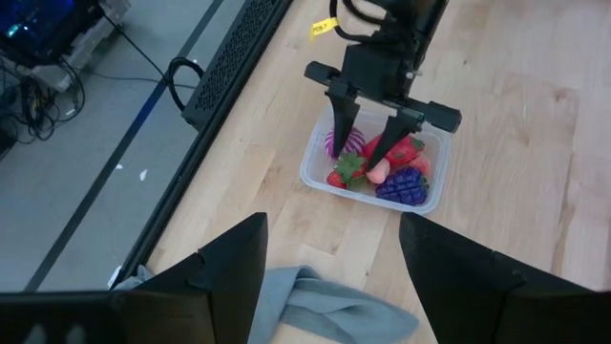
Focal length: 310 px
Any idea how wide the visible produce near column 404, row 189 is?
5.2cm
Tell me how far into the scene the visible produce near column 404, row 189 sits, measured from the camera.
37.0cm
